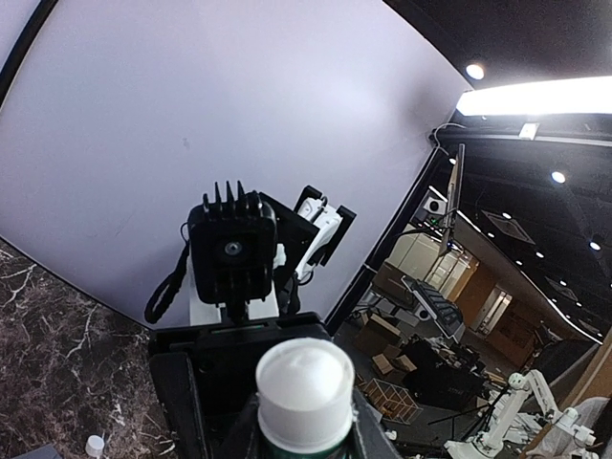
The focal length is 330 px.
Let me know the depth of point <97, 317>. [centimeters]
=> about 56.8 cm
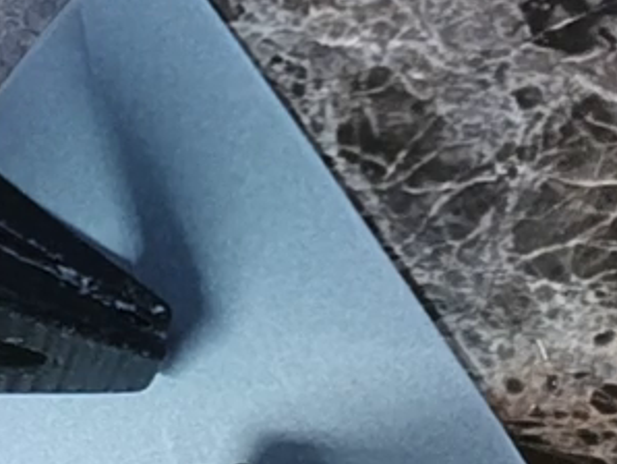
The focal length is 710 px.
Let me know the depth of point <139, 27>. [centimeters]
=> about 11.1 cm
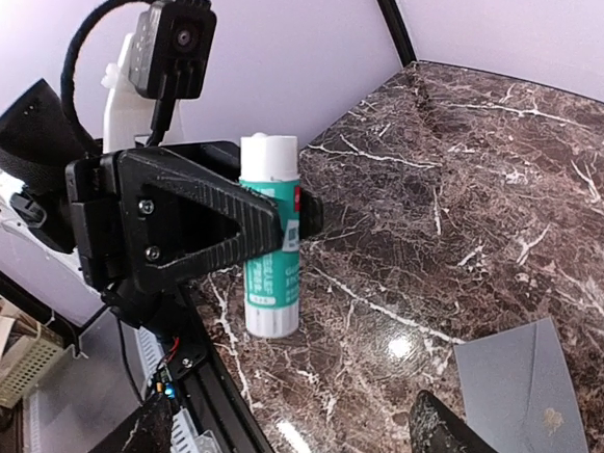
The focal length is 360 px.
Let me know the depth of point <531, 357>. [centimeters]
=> about 28.2 cm
